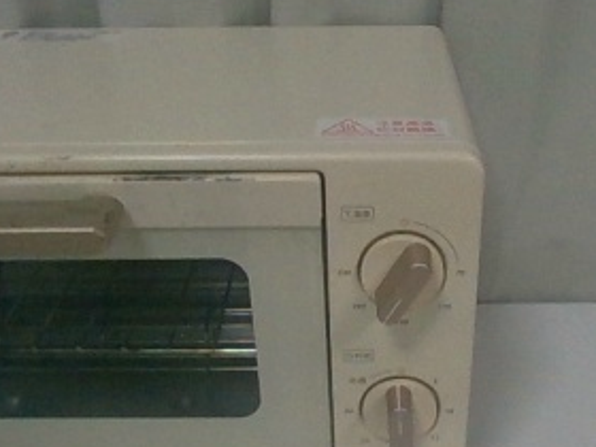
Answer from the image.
<question>What width must the gripper clear to close on the round beige knob near (x=401, y=267)?
(A) 59 millimetres
(B) 35 millimetres</question>
<answer>B</answer>
<question>Need depth of the round beige knob near (x=401, y=267) from the camera.
(A) 348 millimetres
(B) 242 millimetres</question>
<answer>A</answer>
